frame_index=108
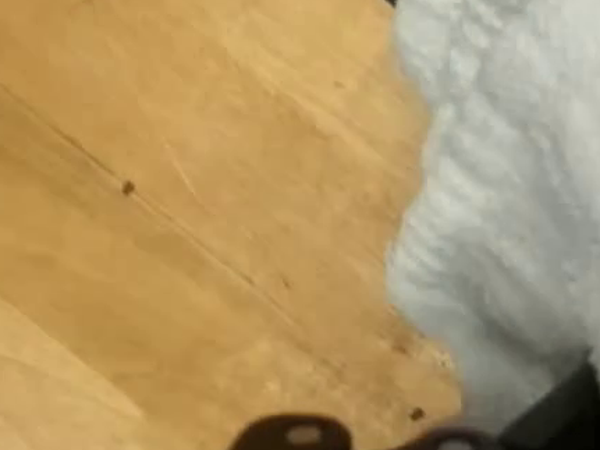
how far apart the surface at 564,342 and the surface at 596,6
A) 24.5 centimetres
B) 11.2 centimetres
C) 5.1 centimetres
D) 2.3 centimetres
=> C) 5.1 centimetres
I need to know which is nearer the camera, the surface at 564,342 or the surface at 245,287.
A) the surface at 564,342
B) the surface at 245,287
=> A) the surface at 564,342
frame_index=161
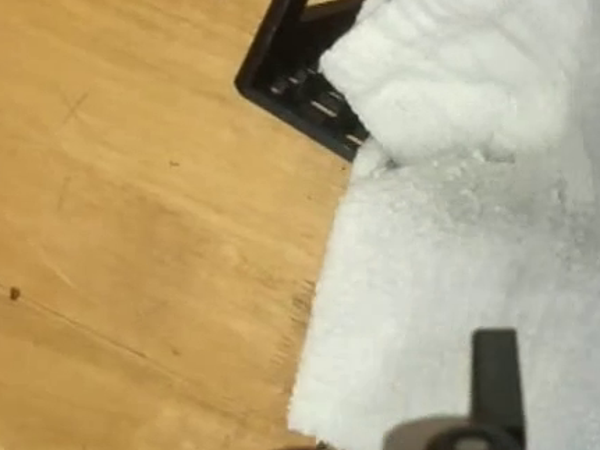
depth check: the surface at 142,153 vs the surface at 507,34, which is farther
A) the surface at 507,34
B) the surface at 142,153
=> B) the surface at 142,153
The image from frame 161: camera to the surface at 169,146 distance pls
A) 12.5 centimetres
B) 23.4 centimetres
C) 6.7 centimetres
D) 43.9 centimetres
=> D) 43.9 centimetres
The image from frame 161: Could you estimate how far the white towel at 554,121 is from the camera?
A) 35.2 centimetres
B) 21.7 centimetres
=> B) 21.7 centimetres
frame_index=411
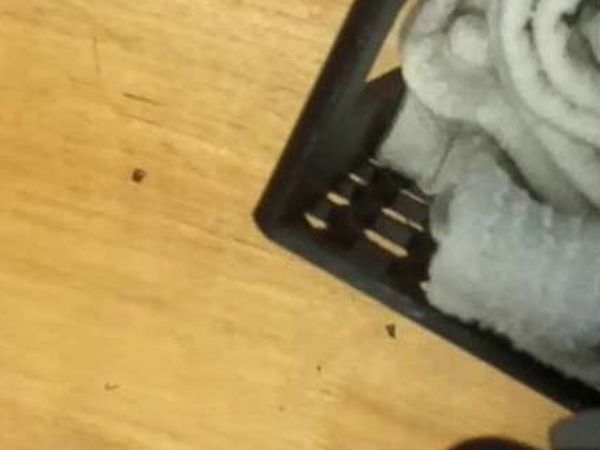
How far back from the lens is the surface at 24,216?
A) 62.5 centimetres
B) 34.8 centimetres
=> B) 34.8 centimetres
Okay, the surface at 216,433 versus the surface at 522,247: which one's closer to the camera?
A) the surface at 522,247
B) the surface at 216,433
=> A) the surface at 522,247
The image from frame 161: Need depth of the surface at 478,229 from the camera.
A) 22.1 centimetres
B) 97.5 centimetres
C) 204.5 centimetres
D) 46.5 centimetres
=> A) 22.1 centimetres
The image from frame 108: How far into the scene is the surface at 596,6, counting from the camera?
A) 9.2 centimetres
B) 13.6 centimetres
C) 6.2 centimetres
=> B) 13.6 centimetres
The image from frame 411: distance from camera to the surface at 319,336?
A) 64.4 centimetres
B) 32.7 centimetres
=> B) 32.7 centimetres
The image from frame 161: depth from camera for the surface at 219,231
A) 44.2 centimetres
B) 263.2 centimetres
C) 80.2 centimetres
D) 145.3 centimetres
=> A) 44.2 centimetres
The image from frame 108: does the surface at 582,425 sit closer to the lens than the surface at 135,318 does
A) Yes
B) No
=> A) Yes
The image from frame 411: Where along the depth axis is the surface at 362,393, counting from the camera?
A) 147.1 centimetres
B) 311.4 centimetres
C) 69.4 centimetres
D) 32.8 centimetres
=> D) 32.8 centimetres
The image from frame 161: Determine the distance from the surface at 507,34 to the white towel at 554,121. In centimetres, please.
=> 2.2 centimetres
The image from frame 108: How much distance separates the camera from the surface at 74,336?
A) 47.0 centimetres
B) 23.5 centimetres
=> A) 47.0 centimetres
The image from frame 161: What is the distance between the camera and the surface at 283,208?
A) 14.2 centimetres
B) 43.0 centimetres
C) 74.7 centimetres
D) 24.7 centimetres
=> B) 43.0 centimetres
